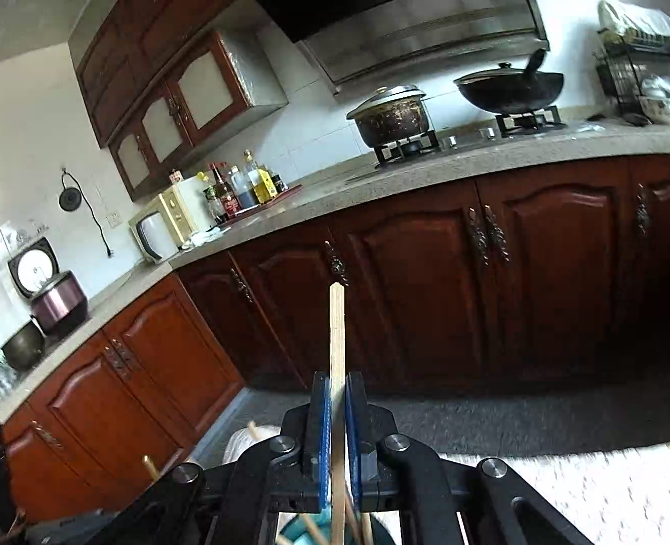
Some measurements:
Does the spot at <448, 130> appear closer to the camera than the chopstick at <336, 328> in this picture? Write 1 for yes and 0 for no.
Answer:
0
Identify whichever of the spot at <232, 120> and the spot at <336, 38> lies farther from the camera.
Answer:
spot at <232, 120>
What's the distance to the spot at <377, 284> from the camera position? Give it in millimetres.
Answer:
873
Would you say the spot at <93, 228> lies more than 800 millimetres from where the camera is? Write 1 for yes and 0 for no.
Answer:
1
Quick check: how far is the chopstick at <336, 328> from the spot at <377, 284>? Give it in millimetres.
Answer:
752
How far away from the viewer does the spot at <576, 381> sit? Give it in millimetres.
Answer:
729
